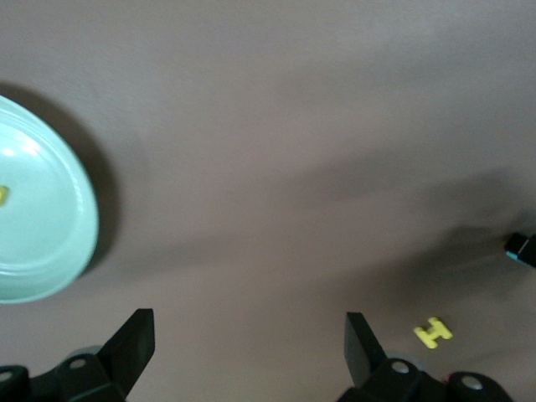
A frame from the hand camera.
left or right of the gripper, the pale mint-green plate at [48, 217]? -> Left.
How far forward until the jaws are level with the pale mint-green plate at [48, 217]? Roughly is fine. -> 14 centimeters.
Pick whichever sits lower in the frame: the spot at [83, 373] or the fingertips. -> The spot at [83, 373].
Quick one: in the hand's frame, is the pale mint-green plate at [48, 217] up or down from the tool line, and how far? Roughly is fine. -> Up: 4 centimeters.
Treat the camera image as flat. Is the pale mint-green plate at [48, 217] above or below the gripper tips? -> Above.
